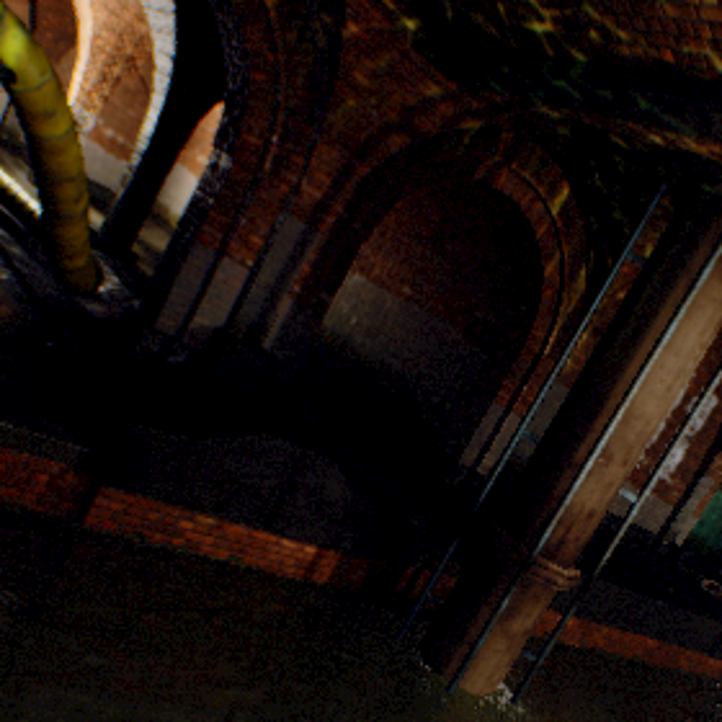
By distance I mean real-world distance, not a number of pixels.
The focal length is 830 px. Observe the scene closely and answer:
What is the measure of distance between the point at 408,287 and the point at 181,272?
24.1ft

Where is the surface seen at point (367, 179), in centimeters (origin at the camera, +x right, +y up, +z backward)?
(20, 202, -1066)

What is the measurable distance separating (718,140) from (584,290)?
21.1 ft

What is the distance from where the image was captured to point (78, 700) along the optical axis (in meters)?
8.66

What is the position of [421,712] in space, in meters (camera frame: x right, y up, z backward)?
(0.65, -3.86, -8.53)

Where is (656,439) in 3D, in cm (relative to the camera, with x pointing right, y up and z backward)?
(558, -146, -1488)

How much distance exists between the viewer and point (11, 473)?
7.93m

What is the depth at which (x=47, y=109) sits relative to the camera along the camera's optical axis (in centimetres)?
806

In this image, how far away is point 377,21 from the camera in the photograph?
9.20m

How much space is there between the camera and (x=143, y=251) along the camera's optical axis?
935 inches

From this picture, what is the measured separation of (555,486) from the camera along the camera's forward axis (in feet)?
27.3

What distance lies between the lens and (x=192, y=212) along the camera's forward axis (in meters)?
10.6

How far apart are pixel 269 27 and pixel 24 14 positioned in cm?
1942

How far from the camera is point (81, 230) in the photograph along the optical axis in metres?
9.37

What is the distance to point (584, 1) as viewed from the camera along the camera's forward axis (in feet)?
21.3
